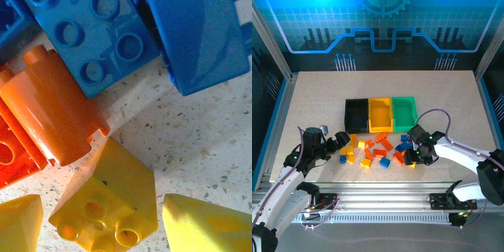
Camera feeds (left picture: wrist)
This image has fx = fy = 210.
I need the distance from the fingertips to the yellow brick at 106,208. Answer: ~2.0 centimeters
